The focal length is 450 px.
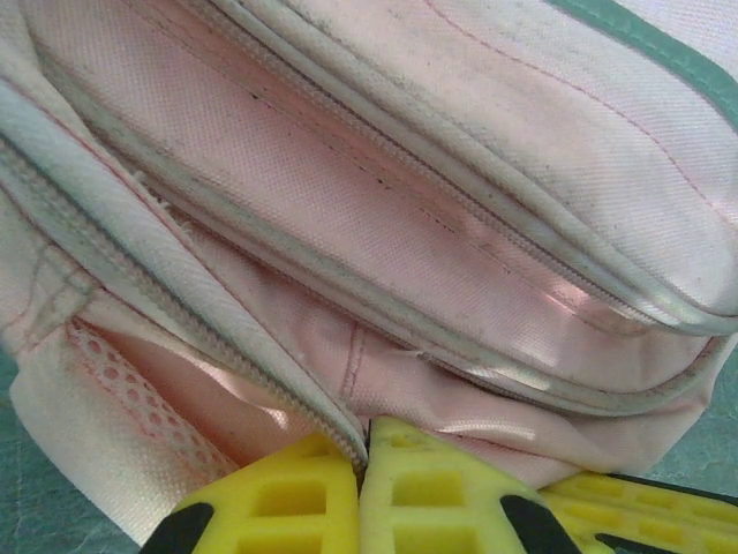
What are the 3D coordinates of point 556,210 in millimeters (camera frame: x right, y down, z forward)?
(40, -14, 95)

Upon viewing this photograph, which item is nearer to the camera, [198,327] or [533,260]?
[198,327]

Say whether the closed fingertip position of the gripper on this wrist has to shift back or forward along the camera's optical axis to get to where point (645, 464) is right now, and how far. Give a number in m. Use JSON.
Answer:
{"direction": "forward", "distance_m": 0.036}

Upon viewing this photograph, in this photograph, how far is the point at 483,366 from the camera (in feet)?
0.347

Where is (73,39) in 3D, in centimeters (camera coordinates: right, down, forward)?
(-4.9, -4.0, 7.5)

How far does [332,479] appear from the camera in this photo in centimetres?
6.9

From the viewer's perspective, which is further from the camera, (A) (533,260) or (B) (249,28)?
(A) (533,260)

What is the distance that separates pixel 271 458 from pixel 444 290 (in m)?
0.051

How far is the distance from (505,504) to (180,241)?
0.219ft

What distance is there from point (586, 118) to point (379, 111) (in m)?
0.044

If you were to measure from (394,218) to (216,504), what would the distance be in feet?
0.204

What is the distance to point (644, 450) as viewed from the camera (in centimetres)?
13.0

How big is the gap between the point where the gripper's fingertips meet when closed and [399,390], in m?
0.013

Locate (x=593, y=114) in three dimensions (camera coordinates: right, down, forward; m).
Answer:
(0.048, -0.034, 0.095)

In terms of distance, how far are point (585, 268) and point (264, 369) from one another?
0.245 feet

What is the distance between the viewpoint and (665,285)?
104 mm

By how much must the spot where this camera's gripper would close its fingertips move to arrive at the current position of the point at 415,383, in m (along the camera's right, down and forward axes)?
(0.011, -0.011, 0.008)

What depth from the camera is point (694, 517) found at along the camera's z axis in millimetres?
97

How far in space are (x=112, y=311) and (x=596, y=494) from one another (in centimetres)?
11.7

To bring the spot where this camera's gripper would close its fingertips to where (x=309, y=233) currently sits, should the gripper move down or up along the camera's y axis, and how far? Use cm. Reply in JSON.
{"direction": "up", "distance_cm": 4.4}

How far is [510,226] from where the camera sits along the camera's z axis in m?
0.099

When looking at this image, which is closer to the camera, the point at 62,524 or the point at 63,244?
the point at 63,244

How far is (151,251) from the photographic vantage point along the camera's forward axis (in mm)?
76

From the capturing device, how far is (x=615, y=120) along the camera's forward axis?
3.76 inches

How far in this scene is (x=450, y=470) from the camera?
0.232ft
